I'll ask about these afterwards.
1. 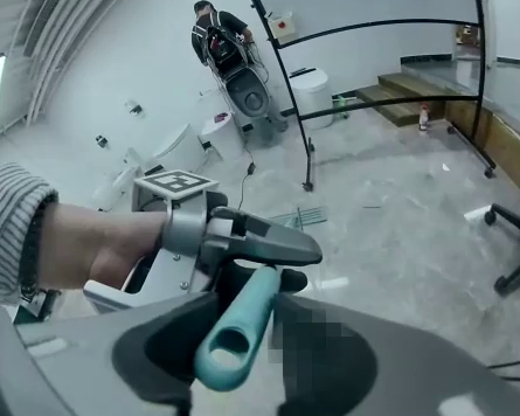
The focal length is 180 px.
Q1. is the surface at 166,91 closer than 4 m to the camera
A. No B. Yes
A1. B. Yes

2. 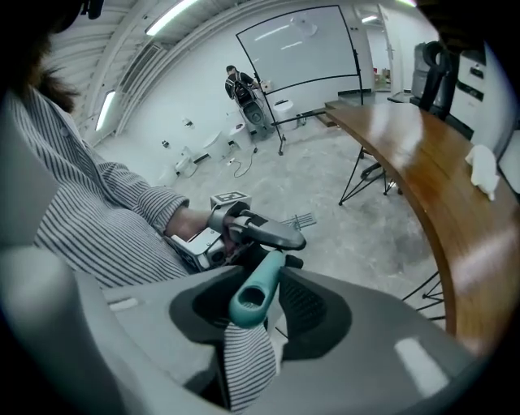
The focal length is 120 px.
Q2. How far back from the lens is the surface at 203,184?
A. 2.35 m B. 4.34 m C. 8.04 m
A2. A. 2.35 m

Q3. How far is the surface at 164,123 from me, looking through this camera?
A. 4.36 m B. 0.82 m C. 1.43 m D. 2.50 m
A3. D. 2.50 m

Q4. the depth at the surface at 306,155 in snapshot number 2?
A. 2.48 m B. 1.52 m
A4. B. 1.52 m

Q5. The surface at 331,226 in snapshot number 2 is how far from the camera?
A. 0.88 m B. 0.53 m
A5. A. 0.88 m

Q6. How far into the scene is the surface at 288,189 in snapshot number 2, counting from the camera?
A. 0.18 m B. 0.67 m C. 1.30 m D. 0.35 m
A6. C. 1.30 m

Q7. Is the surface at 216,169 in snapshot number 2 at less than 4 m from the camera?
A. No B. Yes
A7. B. Yes

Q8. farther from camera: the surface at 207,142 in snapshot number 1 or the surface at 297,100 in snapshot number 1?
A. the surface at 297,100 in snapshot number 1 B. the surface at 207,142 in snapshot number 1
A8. B. the surface at 207,142 in snapshot number 1

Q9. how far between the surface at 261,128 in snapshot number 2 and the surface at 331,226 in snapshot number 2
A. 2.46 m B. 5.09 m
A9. A. 2.46 m

